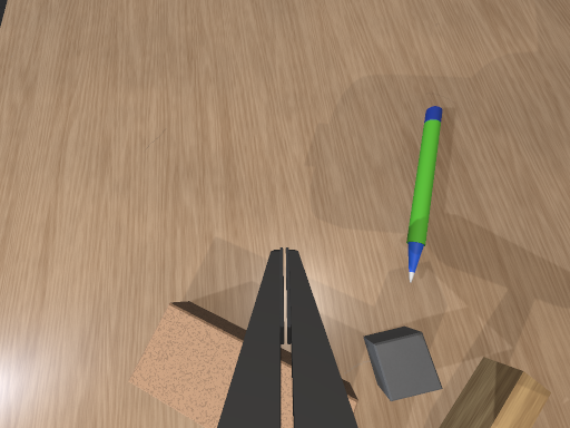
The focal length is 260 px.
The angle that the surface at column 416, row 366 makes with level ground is 0°.
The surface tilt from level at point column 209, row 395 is 0°.
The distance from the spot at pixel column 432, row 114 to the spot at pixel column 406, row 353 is 0.137 meters.
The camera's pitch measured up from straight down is 17°.
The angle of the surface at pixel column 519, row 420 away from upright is 90°.
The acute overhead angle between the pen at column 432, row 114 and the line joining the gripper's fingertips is 74°.
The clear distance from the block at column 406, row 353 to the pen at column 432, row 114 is 0.022 meters.
